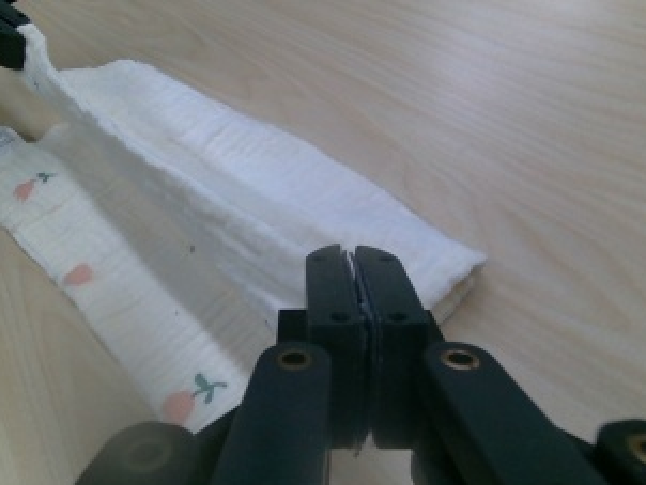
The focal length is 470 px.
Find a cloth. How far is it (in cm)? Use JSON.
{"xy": [170, 206], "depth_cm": 21.2}
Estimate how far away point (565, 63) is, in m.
0.26
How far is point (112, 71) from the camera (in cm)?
30.9
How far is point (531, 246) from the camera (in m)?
0.20
